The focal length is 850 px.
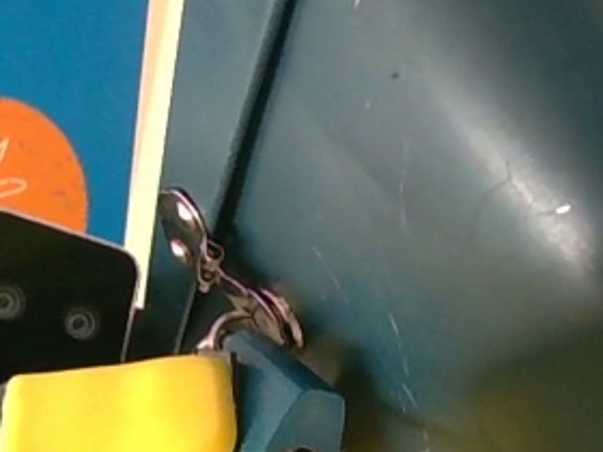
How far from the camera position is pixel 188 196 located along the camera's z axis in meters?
0.13

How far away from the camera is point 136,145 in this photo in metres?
0.69

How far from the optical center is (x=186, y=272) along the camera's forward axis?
14.4 cm

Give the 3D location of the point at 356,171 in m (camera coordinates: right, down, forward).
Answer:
(0.006, -0.006, 0.092)

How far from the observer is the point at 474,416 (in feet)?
0.30

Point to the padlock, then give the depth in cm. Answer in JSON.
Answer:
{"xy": [283, 401], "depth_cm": 11.1}

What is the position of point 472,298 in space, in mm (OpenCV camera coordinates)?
(17, 7, 82)

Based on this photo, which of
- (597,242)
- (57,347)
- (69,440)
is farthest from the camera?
(57,347)

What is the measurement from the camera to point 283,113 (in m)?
0.10

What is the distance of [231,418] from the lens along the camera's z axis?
116mm

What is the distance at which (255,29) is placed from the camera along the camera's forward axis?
0.305 feet

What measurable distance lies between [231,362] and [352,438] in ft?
0.07

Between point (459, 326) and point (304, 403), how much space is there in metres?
0.03

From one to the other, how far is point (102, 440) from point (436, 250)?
59 millimetres

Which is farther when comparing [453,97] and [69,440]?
[69,440]

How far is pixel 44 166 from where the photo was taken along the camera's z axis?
674 mm

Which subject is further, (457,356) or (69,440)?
(69,440)
